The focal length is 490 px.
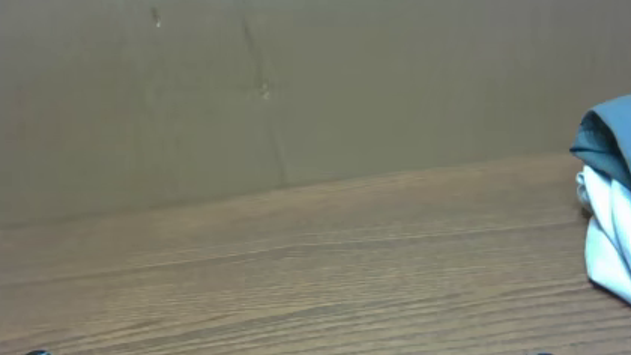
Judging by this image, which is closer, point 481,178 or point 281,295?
point 281,295

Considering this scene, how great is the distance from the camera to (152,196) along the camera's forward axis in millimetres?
665

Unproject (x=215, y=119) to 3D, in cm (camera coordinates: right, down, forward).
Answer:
(-12.6, -7.2, 61.0)

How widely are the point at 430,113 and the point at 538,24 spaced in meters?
0.145

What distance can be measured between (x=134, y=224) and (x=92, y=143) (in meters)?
0.121

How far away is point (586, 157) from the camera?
440mm

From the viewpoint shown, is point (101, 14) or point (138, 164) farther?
point (138, 164)

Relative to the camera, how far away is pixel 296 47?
0.566 metres

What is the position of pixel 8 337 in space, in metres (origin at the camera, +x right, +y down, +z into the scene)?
(-0.296, 0.154, 0.443)

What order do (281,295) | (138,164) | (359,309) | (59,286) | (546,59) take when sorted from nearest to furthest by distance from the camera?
(359,309), (281,295), (59,286), (546,59), (138,164)

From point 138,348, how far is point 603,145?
1.401 feet

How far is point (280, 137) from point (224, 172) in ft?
0.299

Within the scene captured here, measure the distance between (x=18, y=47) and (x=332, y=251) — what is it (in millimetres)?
452

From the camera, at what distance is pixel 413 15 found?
546 mm

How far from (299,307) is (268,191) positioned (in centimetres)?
25.7

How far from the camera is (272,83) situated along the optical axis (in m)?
0.586

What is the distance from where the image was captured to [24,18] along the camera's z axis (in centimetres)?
55.9

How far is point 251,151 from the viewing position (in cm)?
62.7

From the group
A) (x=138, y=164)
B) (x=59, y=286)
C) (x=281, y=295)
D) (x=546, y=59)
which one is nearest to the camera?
(x=281, y=295)

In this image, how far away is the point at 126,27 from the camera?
0.562 meters

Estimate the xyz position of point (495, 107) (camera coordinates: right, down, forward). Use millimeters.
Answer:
(209, -81, 587)

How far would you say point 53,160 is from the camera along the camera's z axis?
0.646 meters

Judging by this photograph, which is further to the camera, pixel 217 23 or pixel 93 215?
pixel 93 215
